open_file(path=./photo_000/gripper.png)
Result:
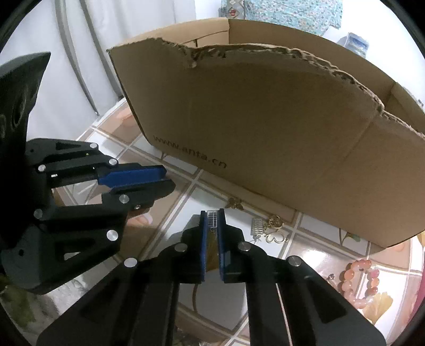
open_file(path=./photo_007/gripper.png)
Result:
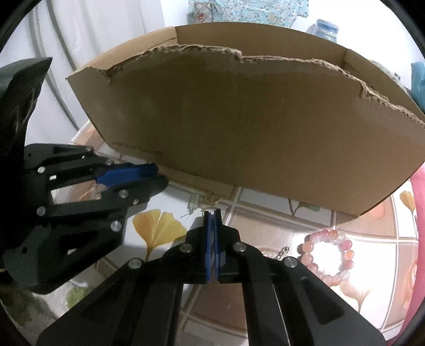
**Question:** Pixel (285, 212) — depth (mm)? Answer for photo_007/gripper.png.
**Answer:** 126

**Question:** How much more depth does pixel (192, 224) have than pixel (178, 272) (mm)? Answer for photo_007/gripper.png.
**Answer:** 64

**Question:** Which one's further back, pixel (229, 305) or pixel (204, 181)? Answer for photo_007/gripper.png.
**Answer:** pixel (204, 181)

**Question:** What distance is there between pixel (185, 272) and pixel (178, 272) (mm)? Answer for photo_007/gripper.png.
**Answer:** 3

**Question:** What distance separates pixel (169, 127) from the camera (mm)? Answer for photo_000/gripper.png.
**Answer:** 119

